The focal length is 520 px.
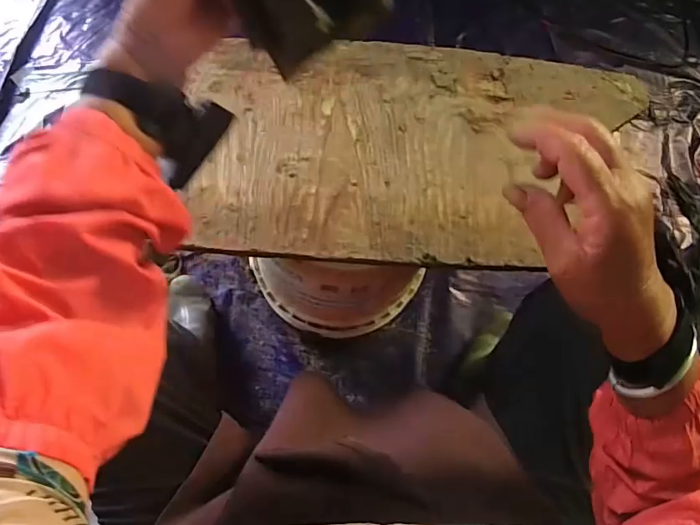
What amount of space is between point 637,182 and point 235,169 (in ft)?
1.381

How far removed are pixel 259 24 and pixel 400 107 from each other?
32.5 centimetres

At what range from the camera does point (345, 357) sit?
888 millimetres

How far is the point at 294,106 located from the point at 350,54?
109mm

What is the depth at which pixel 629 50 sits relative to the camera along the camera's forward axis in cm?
120.6

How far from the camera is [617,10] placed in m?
1.236

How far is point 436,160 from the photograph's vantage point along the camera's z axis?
579 mm

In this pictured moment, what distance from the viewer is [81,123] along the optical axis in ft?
0.871

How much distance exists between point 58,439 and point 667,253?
37.8cm

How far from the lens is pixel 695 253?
0.980 metres

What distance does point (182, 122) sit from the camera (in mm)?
338

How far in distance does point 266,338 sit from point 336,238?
1.309 feet

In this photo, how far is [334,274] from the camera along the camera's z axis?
2.086ft

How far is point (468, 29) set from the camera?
1.155 metres

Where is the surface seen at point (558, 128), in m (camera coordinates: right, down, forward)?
(0.119, -0.067, 0.264)

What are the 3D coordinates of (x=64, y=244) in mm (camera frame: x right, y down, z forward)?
(-150, -6, 243)

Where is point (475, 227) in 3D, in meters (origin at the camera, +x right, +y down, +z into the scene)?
(0.139, -0.034, 0.555)
